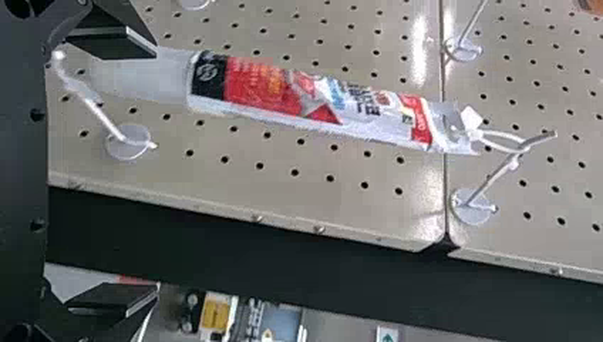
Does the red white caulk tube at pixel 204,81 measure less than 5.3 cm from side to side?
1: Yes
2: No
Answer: 1: Yes
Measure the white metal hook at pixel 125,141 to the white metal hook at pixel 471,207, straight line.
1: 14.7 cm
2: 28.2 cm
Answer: 2: 28.2 cm
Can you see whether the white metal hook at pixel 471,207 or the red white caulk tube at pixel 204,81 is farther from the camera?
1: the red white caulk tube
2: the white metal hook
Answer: 2: the white metal hook
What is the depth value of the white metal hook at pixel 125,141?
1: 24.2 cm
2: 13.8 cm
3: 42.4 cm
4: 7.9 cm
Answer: 1: 24.2 cm
